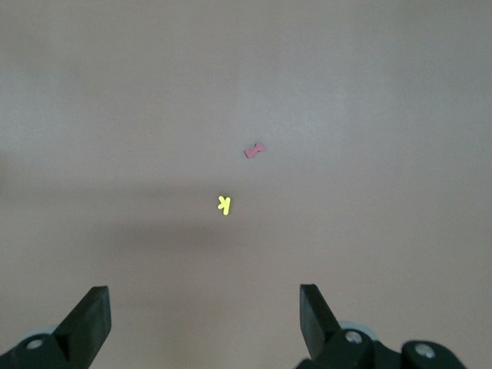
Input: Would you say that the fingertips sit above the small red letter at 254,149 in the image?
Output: no
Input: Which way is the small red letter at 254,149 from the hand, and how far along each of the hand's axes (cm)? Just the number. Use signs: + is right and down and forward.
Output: (6.6, -4.9, 44.2)
